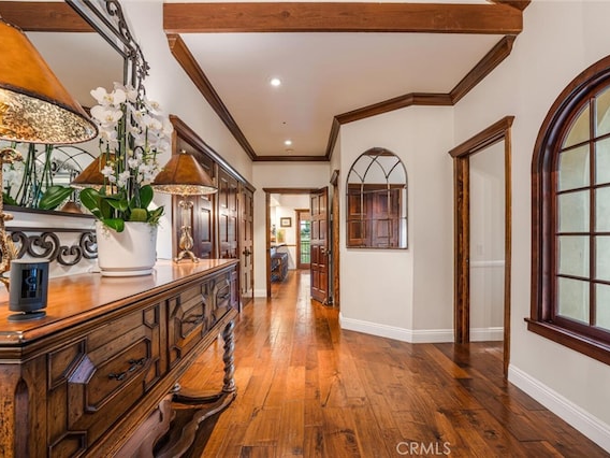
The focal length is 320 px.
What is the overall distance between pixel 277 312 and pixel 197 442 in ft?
10.2

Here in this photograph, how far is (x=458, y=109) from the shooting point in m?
3.39

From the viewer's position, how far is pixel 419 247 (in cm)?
348

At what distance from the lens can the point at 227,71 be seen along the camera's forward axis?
3.01 m

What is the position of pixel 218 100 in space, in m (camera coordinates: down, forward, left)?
(-1.41, 3.56, 0.95)

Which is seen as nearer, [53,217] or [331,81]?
[53,217]

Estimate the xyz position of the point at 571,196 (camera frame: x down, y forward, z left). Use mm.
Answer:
(-214, 2048, -1740)

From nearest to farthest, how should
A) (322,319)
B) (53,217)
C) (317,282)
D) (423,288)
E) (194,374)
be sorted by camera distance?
(53,217) → (194,374) → (423,288) → (322,319) → (317,282)

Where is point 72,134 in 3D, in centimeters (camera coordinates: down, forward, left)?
(-31, 109, 77)

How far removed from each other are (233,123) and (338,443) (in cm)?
375

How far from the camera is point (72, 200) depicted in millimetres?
1399

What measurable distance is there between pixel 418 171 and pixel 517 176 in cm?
114

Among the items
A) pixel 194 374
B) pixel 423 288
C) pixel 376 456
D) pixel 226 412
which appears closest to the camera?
pixel 376 456

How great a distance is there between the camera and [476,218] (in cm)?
349

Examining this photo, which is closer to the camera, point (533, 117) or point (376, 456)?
point (376, 456)

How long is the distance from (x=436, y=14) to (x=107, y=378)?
289 cm

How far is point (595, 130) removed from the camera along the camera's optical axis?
1872 mm

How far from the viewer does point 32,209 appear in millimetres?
1202

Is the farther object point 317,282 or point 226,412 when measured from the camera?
point 317,282

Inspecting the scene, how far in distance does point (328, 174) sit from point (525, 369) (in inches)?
176

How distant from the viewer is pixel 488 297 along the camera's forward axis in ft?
11.7

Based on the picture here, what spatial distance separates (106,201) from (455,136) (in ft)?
11.0

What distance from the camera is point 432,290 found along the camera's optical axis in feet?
11.4
